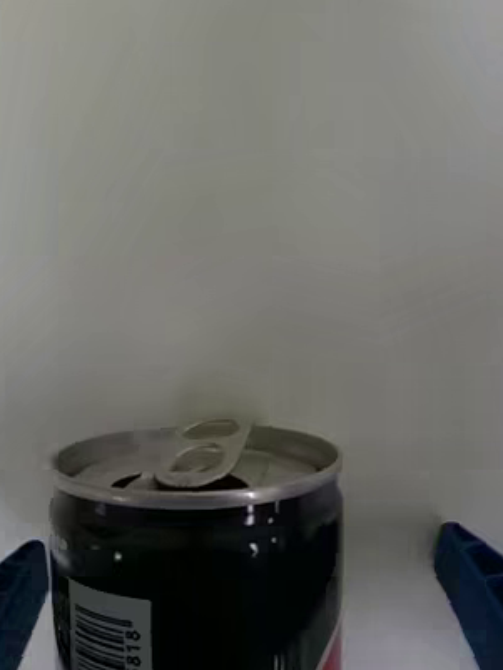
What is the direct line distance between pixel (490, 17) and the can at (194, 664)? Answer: approximately 5.1 in
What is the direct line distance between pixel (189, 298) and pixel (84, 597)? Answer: approximately 2.6 in
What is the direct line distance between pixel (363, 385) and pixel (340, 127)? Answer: approximately 2.1 in
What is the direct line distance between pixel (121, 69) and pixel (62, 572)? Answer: approximately 4.0 in
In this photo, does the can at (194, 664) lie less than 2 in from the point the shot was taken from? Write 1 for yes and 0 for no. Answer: 0
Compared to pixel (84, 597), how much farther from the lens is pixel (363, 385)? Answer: approximately 1.6 in
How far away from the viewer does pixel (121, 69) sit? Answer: approximately 5.6 in
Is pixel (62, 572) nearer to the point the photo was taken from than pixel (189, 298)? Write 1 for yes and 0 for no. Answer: 1
